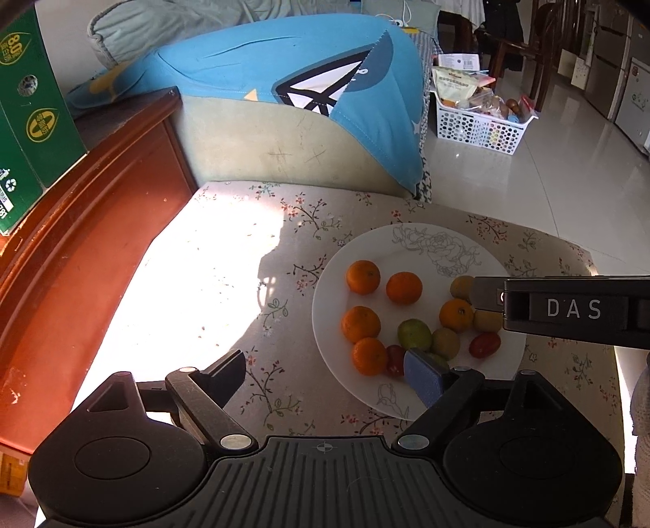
Prompt: From where this photo was taken, how far away is the plate near (504,365)? Round it.
Response: 22 cm

Prompt: From where this photo was taken, how far away is the spot at pixel (121,284)? Round it.
Response: 31 cm

Prompt: Is the spot at pixel (200,150) nearer the camera than the spot at pixel (178,396), or is it the reverse?
Response: The spot at pixel (178,396)

Prompt: Could you work out the distance between the plate near (504,365) and the spot at pixel (135,486)? Round it.
Response: 27 cm

Prompt: Tell me by how much the spot at pixel (105,93) is farther from the camera than the spot at pixel (135,486). Round it.
Response: 27 cm

